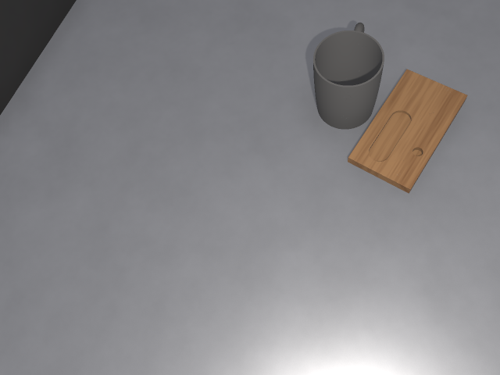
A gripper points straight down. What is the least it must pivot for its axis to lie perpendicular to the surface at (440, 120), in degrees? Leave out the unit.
0

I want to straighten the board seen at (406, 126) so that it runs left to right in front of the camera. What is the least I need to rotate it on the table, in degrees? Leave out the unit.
56

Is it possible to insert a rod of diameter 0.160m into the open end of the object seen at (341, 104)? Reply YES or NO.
NO

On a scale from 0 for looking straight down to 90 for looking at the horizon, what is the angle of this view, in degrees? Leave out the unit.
25

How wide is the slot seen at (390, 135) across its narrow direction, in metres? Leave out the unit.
0.025

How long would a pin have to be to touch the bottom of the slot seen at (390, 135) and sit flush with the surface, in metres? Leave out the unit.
0.005

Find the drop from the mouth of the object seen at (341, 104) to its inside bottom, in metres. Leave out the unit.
0.093

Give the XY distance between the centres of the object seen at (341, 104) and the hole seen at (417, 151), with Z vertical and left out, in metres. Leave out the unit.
0.114

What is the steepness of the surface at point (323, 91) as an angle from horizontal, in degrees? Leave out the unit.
89

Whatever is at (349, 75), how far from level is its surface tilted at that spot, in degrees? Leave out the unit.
86

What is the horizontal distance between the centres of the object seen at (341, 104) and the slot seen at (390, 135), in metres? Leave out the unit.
0.076

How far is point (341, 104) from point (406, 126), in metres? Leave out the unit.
0.099

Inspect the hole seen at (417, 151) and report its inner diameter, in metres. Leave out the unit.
0.012

